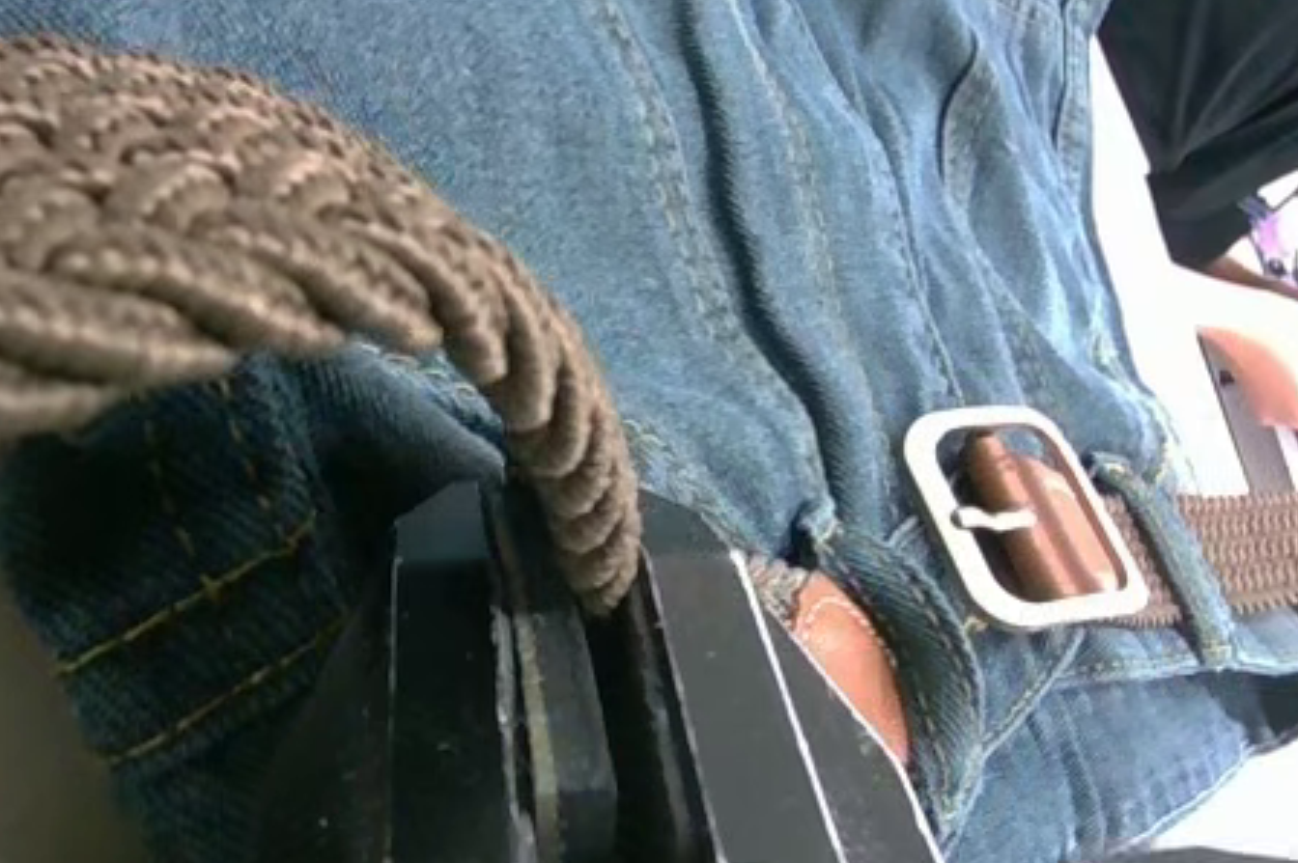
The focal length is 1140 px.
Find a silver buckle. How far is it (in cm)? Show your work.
Position in the image: (954, 522)
Edge pixels: (962, 409), (1075, 624)
Size in the image = sqrt((1075 - 962)^2 + (624 - 409)^2) = 243 px
True size: about 3.9 cm
Distance = focal length * true size / size in the image = 1140 * 3.9 / 243 = 18.3 cm
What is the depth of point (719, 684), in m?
0.066
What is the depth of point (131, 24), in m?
0.106
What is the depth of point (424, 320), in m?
0.062
